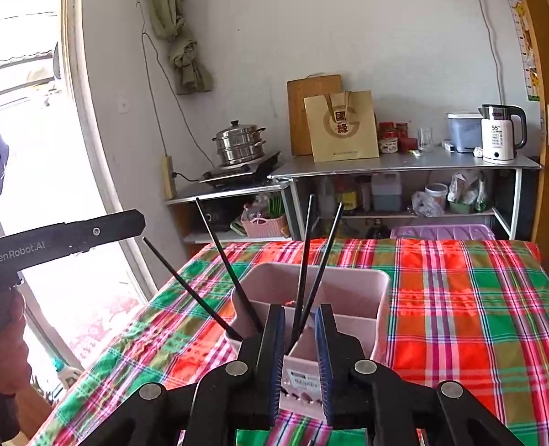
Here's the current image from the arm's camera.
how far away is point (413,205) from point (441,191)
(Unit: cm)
17.4 cm
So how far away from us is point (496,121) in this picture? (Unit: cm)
77.0 cm
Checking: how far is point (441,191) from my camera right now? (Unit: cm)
126.2 cm
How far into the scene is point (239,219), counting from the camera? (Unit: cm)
149.1 cm
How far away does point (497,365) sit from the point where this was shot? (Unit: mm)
220 mm
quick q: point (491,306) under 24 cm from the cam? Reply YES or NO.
NO
